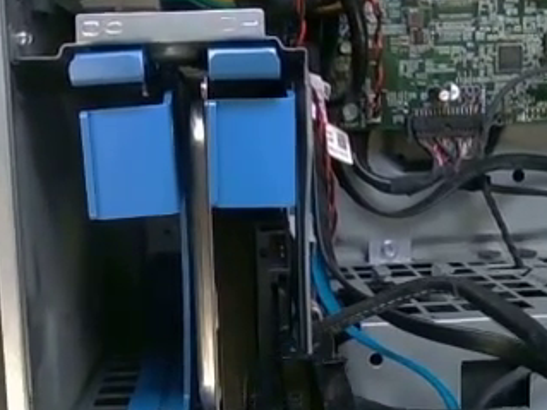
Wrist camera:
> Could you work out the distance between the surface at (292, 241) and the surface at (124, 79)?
The distance is about 0.058 metres.
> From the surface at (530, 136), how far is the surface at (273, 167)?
Roughly 0.197 metres in a straight line.
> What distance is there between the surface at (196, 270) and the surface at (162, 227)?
Roughly 0.132 metres.
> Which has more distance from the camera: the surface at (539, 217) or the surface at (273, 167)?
The surface at (539, 217), by depth.
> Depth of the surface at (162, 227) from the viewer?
Roughly 0.301 metres.
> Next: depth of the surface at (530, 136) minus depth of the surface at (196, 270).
It's 0.146 metres deeper.
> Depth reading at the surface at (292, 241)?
Its depth is about 0.174 metres.
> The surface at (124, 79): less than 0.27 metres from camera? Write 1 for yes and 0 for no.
1
